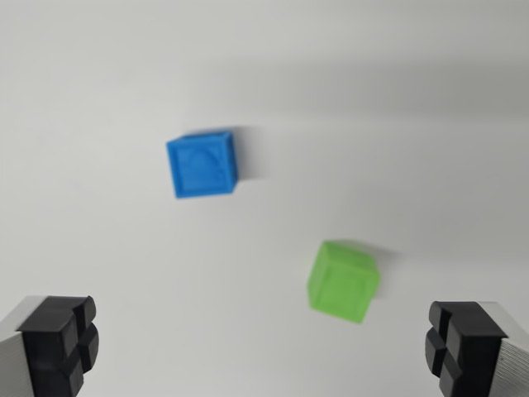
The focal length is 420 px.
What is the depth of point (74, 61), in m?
0.413
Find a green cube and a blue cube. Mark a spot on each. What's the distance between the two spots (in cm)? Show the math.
Green cube: at (344, 280), depth ~ 40.2 cm
Blue cube: at (202, 157), depth ~ 38.3 cm
Gap in the image plane ~ 17.6 cm
Depth gap = 40.2 - 38.3 = 1.9 cm
Total distance = sqrt(gap in the image plane**2 + depth gap**2) = sqrt(17.6**2 + 1.9**2) = 17.7 cm
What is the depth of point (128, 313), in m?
0.476
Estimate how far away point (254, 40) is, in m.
0.403
